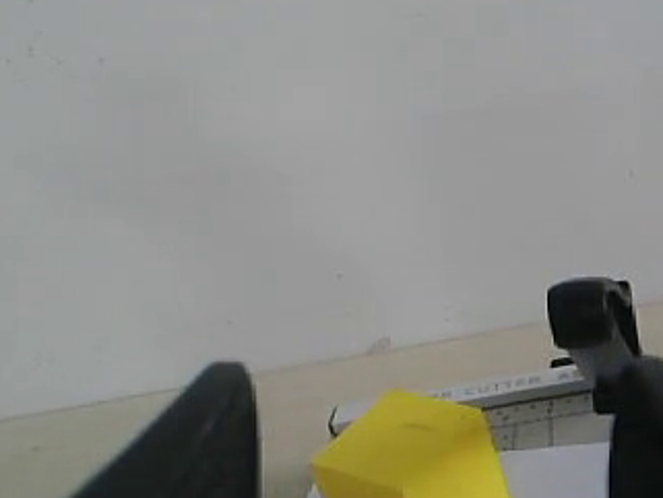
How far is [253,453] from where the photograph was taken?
4.62 inches

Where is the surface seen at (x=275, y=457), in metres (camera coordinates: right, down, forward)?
(-0.036, 0.137, 0.701)

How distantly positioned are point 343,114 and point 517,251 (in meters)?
0.159

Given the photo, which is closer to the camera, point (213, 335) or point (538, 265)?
point (538, 265)

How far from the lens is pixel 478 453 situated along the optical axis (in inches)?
18.87

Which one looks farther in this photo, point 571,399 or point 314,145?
point 314,145

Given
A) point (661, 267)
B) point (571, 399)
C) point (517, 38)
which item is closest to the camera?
point (571, 399)

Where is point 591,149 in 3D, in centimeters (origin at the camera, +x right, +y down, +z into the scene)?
(17.8, -6.7, 68.0)

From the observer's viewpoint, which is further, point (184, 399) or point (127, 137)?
point (127, 137)

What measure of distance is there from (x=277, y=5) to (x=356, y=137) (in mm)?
106

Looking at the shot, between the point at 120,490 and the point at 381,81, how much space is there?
24.28 inches

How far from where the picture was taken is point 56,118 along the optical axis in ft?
2.495

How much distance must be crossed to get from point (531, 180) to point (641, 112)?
0.293 feet

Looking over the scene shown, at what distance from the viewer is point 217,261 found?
78.5 cm

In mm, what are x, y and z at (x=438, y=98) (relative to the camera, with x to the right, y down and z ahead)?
(73, -103, 687)

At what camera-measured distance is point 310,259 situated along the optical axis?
0.768 m

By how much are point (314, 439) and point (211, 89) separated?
9.88 inches

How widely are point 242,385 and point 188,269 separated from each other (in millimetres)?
687

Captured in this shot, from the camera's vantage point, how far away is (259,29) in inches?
27.32

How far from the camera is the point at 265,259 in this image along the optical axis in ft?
2.548

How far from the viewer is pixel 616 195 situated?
2.266 feet

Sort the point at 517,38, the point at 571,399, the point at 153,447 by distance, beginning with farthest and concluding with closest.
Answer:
the point at 517,38
the point at 571,399
the point at 153,447

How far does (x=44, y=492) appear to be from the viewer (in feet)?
2.501
